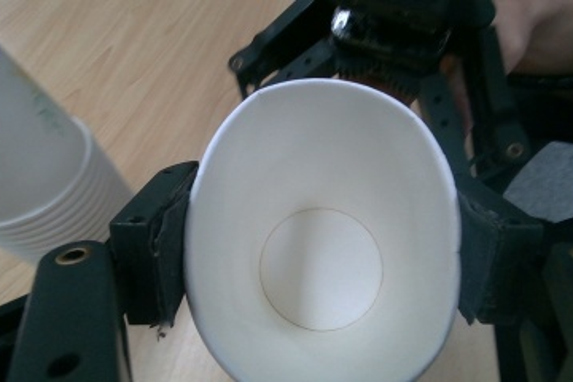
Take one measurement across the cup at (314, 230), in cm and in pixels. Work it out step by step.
True span ≈ 6.4 cm
Edges: (187, 230), (459, 230)
Apparent span = 459 - 187 = 272 px
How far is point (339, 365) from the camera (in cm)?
8.4
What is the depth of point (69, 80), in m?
0.356
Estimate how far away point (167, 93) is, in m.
0.343
